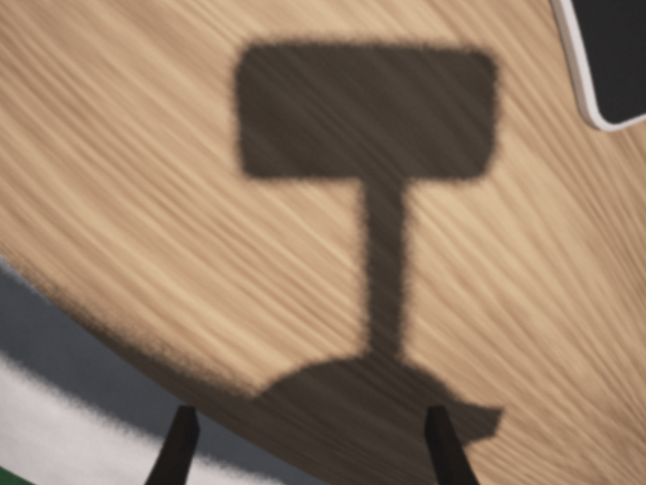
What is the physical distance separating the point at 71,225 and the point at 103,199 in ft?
0.051

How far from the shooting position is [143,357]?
0.135m

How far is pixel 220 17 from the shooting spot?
95 millimetres

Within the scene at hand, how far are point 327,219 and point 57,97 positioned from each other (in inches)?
3.41

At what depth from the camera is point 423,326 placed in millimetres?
132

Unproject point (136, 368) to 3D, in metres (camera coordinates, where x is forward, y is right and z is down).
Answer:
(0.137, -0.066, 0.045)

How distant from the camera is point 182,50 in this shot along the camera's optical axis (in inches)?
3.87

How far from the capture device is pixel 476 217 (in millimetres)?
118

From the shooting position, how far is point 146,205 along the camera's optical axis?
114 millimetres

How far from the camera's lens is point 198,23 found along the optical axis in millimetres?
96

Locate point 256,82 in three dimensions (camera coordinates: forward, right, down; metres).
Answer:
(0.102, -0.017, -0.041)

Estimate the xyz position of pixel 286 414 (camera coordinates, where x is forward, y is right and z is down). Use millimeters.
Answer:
(145, -13, 63)

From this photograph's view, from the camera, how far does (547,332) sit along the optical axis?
0.444ft

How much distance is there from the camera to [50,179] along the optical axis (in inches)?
4.33
